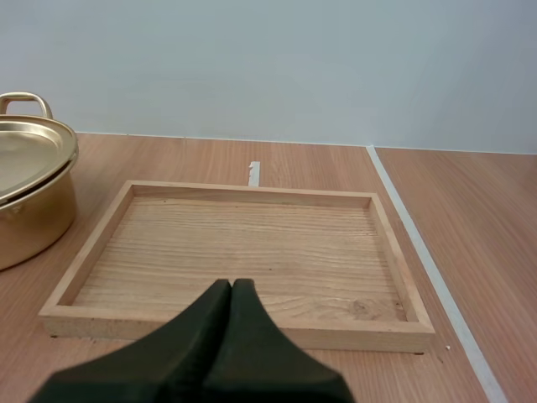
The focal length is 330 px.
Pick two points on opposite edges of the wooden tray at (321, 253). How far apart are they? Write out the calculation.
True size: about 26.0 cm
Opposite edges: (76, 257), (409, 274)
Size in the image = sqrt((409 - 76)^2 + (274 - 257)^2) = 333 px
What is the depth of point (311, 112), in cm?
44.1
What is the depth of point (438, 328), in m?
0.240
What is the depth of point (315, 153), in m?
0.448
